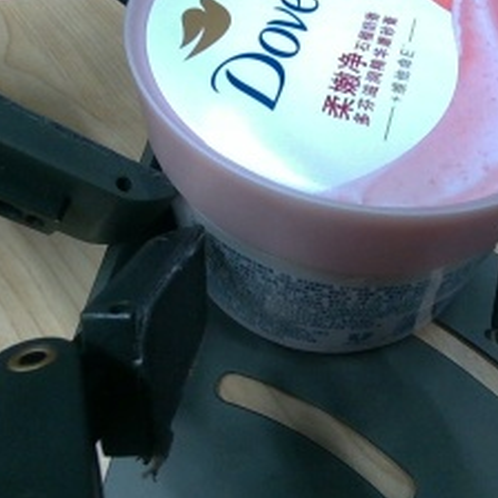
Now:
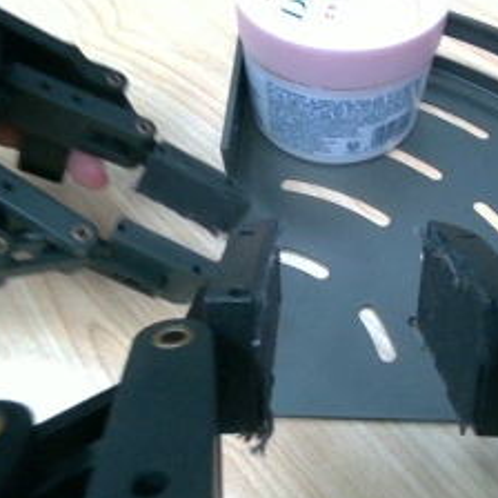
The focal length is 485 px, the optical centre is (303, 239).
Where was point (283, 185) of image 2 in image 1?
[222, 389]
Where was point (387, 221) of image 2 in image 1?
[416, 489]
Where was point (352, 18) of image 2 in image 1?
[379, 120]
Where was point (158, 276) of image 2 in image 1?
moved
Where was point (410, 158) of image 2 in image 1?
[461, 344]
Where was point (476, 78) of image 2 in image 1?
out of view
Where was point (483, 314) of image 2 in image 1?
on the gripper
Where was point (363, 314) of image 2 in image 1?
out of view
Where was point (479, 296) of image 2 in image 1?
on the gripper
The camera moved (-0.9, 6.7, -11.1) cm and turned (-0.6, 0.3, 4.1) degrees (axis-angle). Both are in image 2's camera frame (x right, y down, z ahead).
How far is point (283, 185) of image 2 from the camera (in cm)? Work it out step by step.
Match in image 1: (222, 389)
Lens distortion: small
With the camera's turn undone = (222, 389) rotated by (0.6, -0.3, -4.1) degrees = (230, 389)
Disparity in y = 389 - 185 = 204 px
Pixels from centre = 389 - 239 = 150 px
Depth = (focal length · move down - pixels from centre · move ahead) / disparity = (485 · 6.7 - 150 · (-11.1)) / 204 = (3249.5 - (-1665)) / 204 = 4914.5 / 204 = 24.1 cm
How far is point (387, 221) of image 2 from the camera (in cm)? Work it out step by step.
Match in image 1: (416, 489)
Lens distortion: small
With the camera's turn undone = (416, 489) rotated by (0.6, -0.3, -4.1) degrees = (430, 474)
Disparity in y = 474 - 221 = 253 px
Pixels from centre = 474 - 239 = 235 px
Depth = (focal length · move down - pixels from centre · move ahead) / disparity = (485 · 6.7 - 235 · (-11.1)) / 253 = (3249.5 - (-2608.5)) / 253 = 5858 / 253 = 23.2 cm
